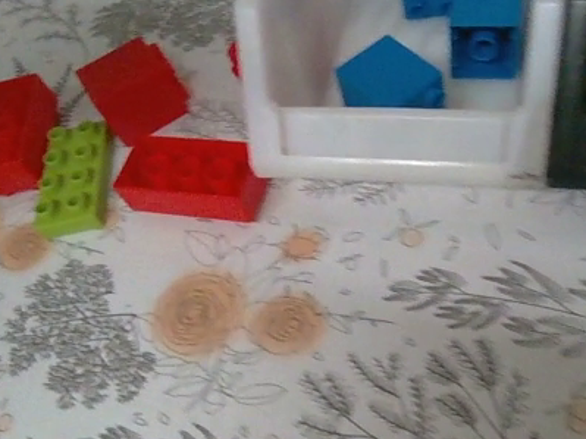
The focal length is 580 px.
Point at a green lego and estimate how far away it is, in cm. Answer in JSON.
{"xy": [72, 185], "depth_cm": 28.0}
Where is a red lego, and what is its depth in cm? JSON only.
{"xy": [16, 112], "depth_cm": 29.5}
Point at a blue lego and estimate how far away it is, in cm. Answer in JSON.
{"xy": [386, 75], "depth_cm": 25.1}
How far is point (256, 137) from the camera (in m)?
0.236
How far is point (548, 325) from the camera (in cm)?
22.2
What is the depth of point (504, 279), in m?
0.234
